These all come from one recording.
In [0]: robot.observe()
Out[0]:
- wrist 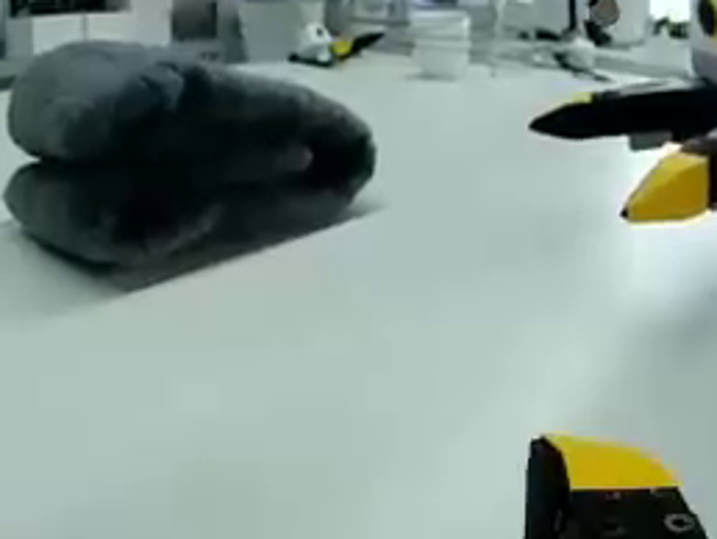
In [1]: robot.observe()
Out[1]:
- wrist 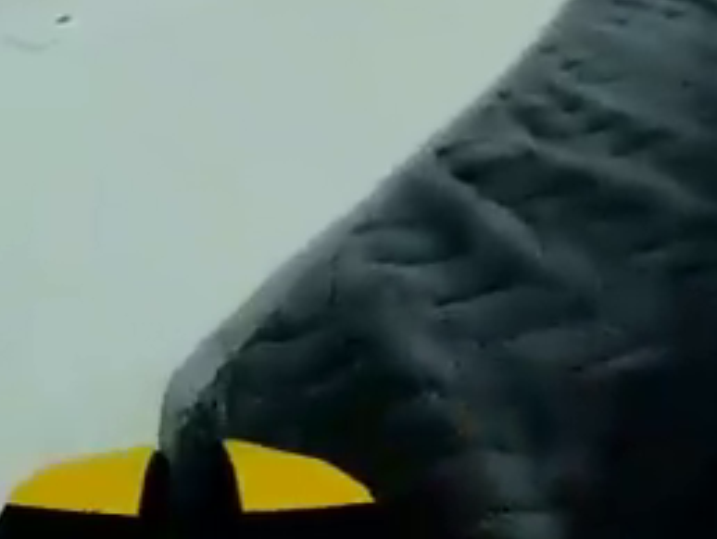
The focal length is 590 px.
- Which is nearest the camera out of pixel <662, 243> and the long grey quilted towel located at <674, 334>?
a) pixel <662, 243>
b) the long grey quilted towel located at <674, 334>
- b)
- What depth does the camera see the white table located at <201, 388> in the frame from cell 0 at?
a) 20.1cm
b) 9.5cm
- a)
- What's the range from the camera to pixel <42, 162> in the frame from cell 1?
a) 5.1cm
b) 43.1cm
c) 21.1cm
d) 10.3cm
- c)
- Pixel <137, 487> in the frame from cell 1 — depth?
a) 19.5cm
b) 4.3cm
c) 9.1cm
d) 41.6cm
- c)
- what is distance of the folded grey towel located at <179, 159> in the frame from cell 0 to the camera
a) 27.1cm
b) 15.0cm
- a)
